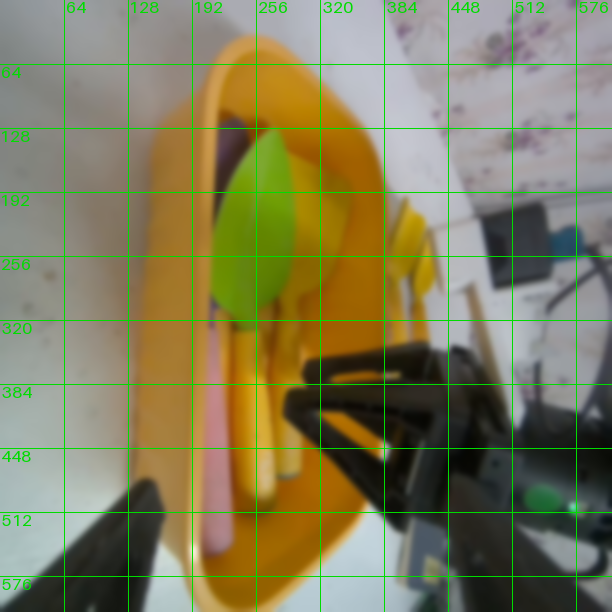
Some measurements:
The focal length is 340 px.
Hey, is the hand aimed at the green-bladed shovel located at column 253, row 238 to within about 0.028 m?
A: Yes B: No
B
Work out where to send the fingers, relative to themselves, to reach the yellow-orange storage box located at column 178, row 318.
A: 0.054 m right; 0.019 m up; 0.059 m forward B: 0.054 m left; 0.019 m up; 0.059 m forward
B
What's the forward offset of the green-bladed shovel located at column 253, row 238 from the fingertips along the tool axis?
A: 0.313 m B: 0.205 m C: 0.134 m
C
